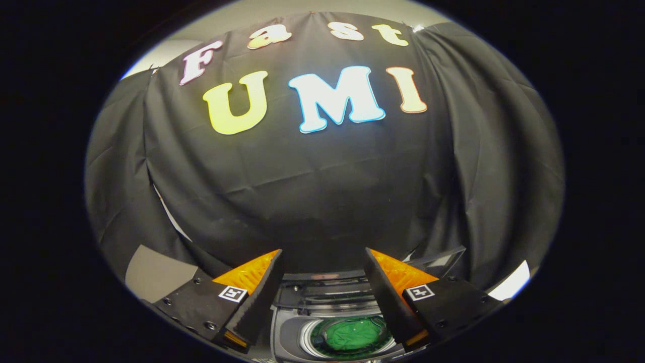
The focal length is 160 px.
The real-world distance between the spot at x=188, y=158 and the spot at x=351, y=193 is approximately 81.5 cm.
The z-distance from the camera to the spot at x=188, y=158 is 57.1 cm.
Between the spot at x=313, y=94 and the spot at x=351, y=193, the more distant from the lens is the spot at x=351, y=193.
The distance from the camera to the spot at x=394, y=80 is 53.9 cm.
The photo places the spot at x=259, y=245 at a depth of 80.7 cm.
